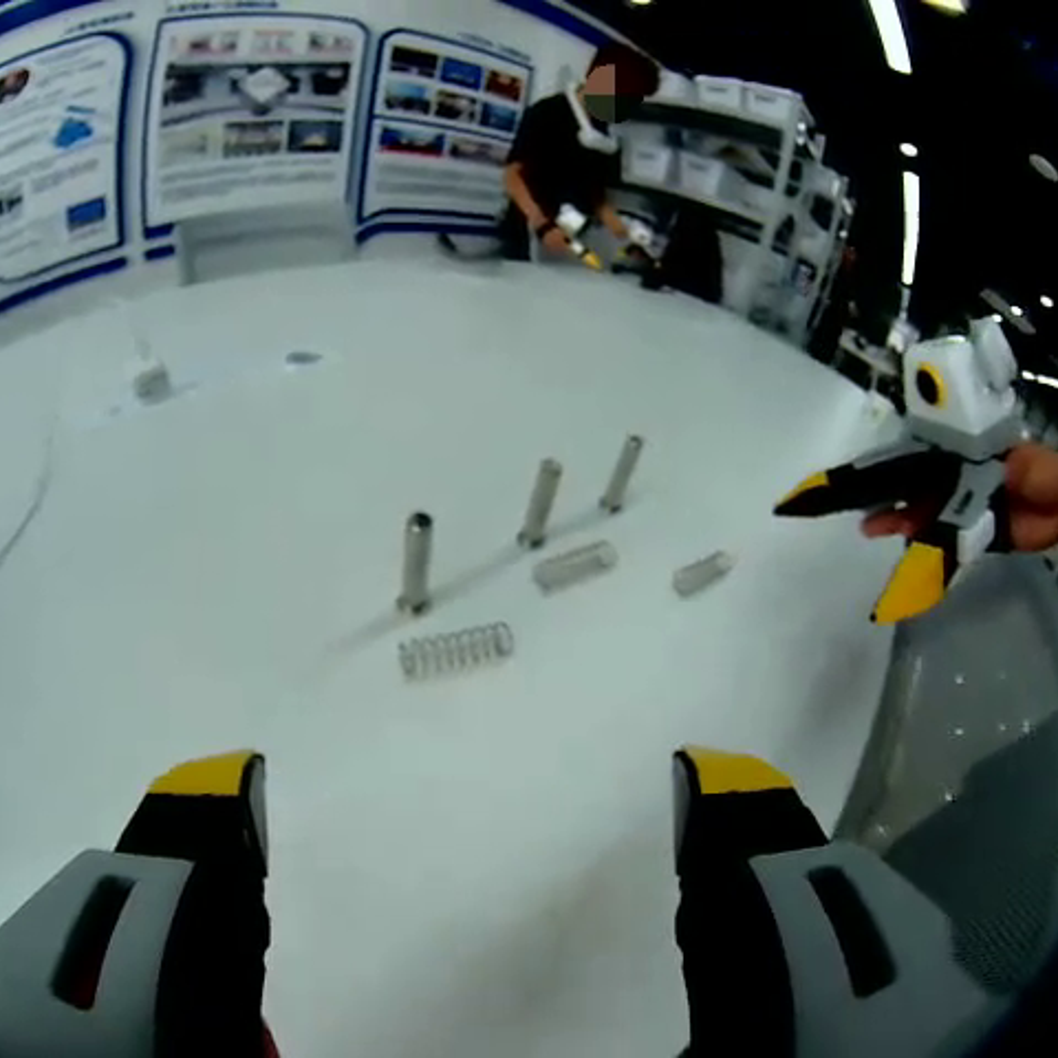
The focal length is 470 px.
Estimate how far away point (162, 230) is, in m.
1.311
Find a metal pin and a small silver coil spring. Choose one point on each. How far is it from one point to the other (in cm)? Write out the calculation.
Metal pin: at (549, 474), depth: about 24.8 cm
Small silver coil spring: at (433, 655), depth: about 21.9 cm
Offset across the image: about 10.9 cm
Depth offset = 24.8 - 21.9 = 2.9 cm
Total distance = sqrt(offset across the image^2 + depth offset^2) = sqrt(10.9^2 + 2.9^2) = 11.3 cm
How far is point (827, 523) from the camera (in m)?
0.368
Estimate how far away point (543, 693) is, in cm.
21.1
